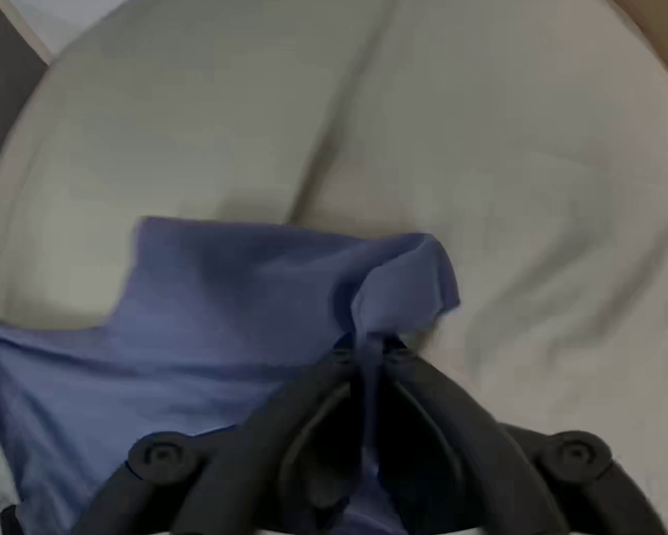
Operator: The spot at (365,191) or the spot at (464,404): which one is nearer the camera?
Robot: the spot at (464,404)
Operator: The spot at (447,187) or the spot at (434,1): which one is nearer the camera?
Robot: the spot at (447,187)
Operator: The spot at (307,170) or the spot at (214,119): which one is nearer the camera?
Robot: the spot at (307,170)
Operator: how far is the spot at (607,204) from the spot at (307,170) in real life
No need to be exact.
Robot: 17 cm
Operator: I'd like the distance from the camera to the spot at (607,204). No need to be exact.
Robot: 11 cm
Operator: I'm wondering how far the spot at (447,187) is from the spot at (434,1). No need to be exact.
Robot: 20 cm
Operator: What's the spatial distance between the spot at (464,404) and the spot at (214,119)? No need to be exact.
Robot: 21 cm
